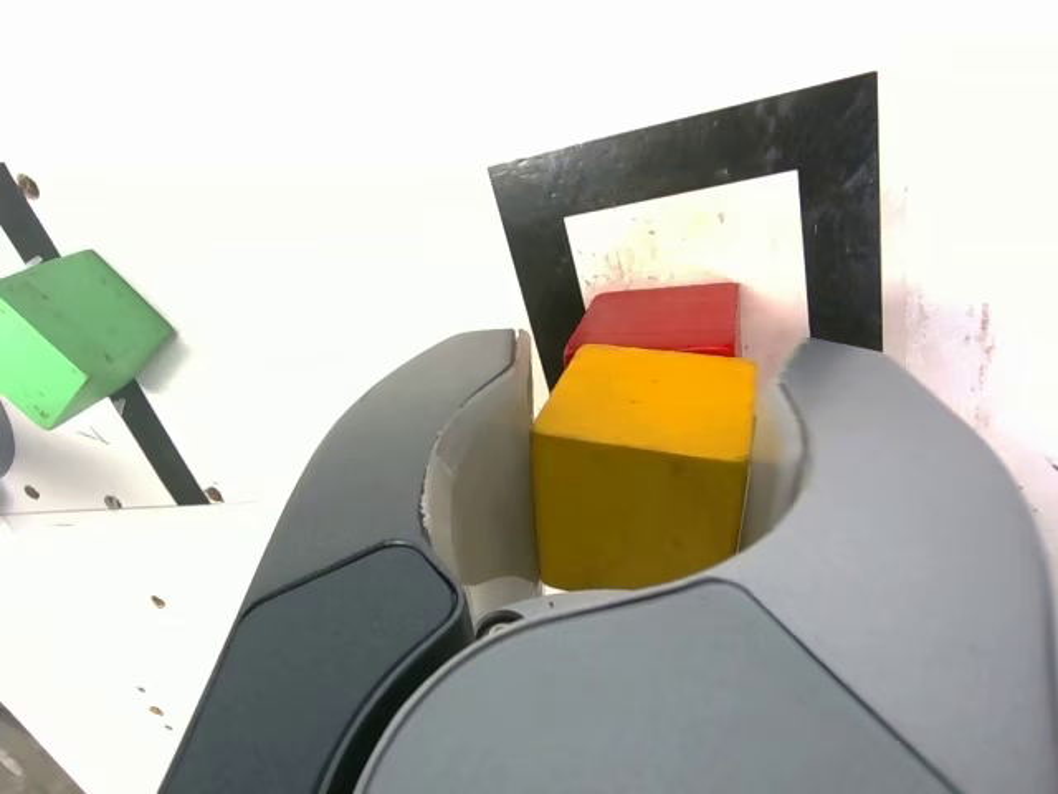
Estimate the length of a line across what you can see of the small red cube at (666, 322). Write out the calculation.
Real size ≈ 3.9 cm
Endpoints: (579, 327), (737, 319)
Apparent size = √((737 − 579)² + (327 − 319)²) = 158 px
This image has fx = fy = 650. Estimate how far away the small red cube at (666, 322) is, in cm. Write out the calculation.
Depth = focal length × real size / apparent size = 650 × 3.9 / 158 = 16.0 cm
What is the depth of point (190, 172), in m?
0.206
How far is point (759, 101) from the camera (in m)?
0.155
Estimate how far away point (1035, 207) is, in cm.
15.1
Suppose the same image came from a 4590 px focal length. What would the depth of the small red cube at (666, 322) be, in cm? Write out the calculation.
Depth = focal length × real size / apparent size = 4590 × 3.9 / 158 = 113.3 cm
